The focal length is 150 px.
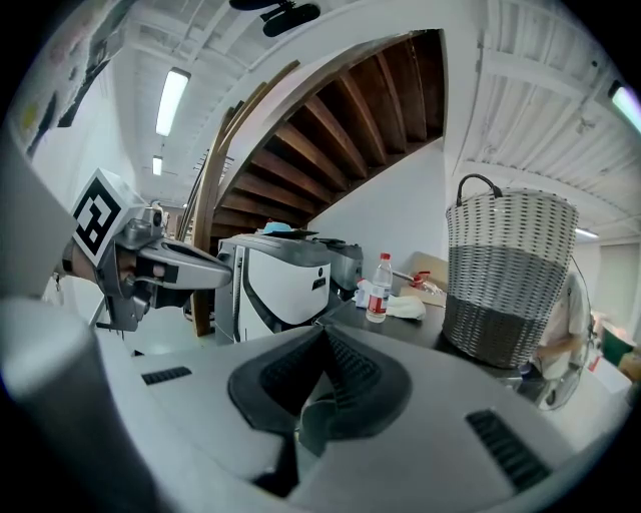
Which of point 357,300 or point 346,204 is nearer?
point 357,300

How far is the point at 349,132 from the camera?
1.140m

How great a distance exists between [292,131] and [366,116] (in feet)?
1.926

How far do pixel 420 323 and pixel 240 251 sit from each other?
856mm

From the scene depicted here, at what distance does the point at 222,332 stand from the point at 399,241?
5.967 ft

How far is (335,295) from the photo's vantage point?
4.364ft

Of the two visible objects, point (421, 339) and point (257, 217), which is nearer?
point (421, 339)

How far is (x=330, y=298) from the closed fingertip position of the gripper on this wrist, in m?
1.279

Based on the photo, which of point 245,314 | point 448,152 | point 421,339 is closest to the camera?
point 421,339

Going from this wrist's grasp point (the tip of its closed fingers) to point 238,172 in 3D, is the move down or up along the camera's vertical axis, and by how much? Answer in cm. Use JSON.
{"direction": "up", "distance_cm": 66.6}

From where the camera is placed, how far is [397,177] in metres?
1.557

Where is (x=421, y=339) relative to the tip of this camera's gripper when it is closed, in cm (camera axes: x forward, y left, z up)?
(25.1, -28.6, -20.0)

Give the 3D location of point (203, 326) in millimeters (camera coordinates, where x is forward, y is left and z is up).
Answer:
(1171, 1211, -738)

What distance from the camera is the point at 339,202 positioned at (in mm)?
1912

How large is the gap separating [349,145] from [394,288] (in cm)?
155.7

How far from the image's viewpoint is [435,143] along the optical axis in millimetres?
1310

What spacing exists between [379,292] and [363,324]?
0.114 meters

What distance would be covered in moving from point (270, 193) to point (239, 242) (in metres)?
0.869

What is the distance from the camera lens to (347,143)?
117.6cm

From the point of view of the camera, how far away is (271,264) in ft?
2.136

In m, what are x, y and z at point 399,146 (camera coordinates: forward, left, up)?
(1.373, -0.824, 1.177)

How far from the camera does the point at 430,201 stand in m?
1.428

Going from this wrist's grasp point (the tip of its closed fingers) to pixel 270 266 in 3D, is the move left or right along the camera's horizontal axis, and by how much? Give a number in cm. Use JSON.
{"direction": "left", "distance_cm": 23.7}

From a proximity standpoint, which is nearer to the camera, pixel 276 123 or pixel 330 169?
pixel 276 123

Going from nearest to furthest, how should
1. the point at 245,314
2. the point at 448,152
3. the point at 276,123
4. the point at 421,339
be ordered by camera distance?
the point at 421,339
the point at 245,314
the point at 276,123
the point at 448,152

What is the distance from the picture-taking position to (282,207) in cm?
183.2

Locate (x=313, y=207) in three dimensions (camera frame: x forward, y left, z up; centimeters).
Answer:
(202.0, 15.3, 61.4)
